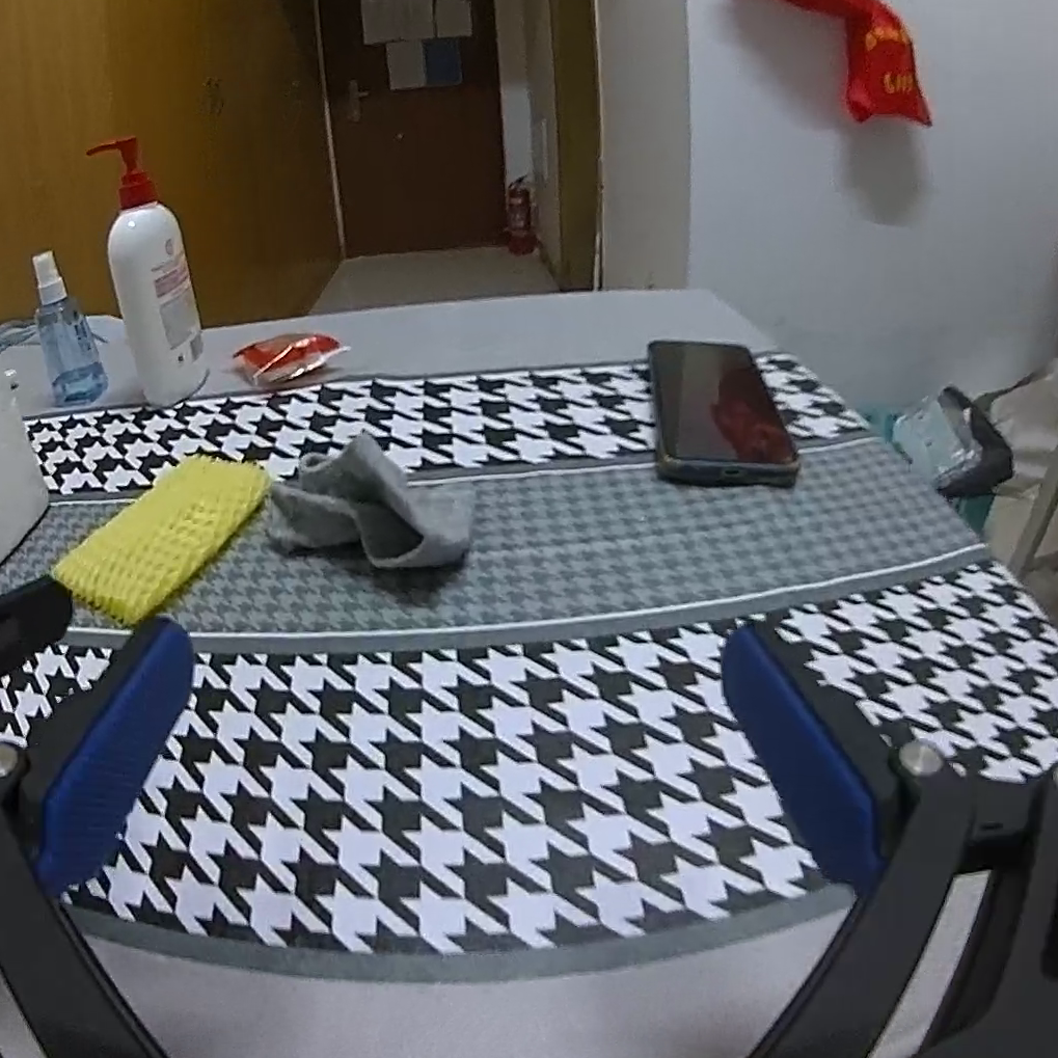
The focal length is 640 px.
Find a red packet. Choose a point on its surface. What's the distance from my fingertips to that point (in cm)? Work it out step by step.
Where the fingertips would meet: pixel (460, 615), depth: about 12.9 cm
Red packet: pixel (289, 355), depth: about 43.9 cm
Ahead = object depth - fingertip depth = 43.9 - 12.9 = 31.0 cm
Right of the fingertips: about -11.9 cm
Down from the fingertips: about -9.7 cm
Total distance = sqrt(ahead^2 + right^2 + down^2) = sqrt(31.0^2 + (-11.9)^2 + (-9.7)^2) = 34.6 cm
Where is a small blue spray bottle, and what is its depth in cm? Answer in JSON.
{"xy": [70, 342], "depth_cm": 44.6}
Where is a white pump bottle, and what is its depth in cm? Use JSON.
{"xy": [151, 294], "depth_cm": 39.9}
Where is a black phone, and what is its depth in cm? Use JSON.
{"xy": [719, 414], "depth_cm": 34.0}
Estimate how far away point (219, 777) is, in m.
0.18
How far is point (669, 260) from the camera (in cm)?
141.9
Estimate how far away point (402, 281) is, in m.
3.32
